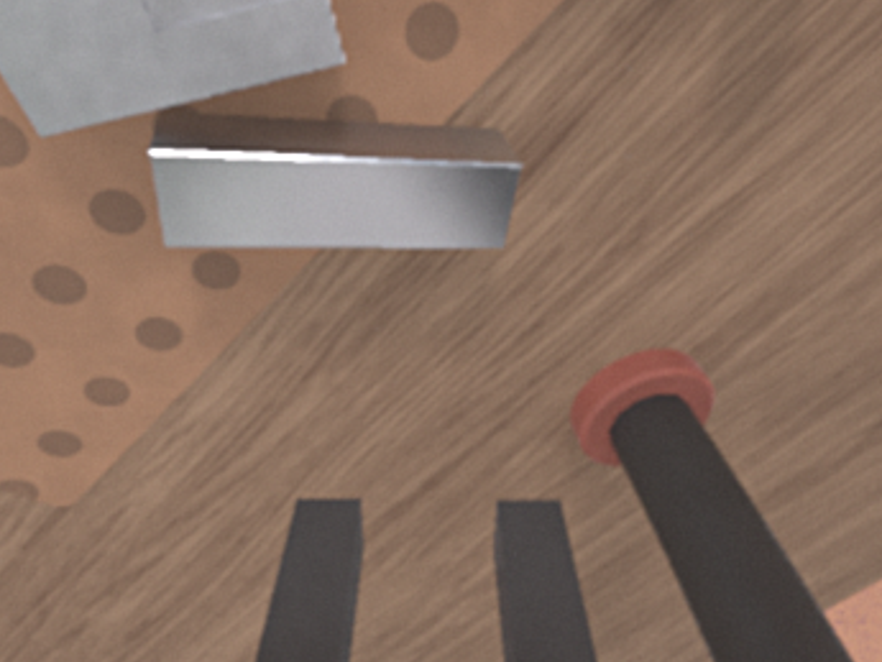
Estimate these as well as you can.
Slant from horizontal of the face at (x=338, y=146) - 89°
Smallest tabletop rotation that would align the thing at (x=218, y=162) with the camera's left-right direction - 8°
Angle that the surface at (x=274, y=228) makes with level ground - 0°
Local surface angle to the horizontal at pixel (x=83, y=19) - 0°
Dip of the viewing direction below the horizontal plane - 49°
